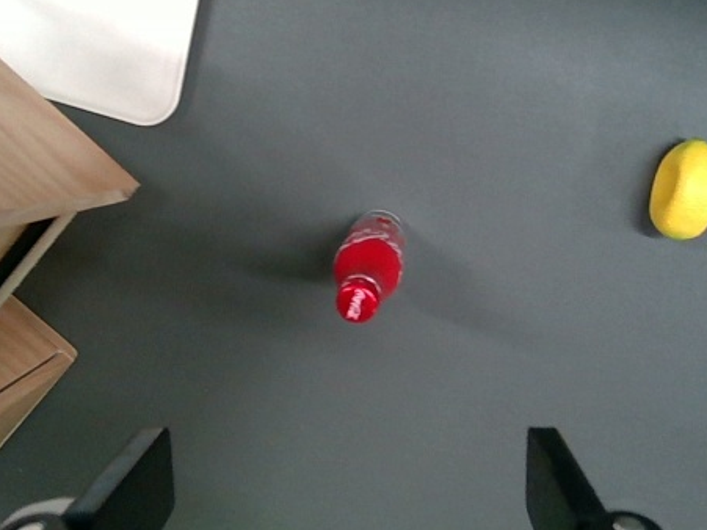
From the camera, how far is the lemon at <687, 188>? -> 0.482 metres
When you look at this picture and think about how far things are from the camera, which would you say is nearer, the red bottle at <370, 268> or the surface at <629, 54>? -> the red bottle at <370, 268>
Distance of the surface at <682, 326> from the lens? -> 0.563 metres
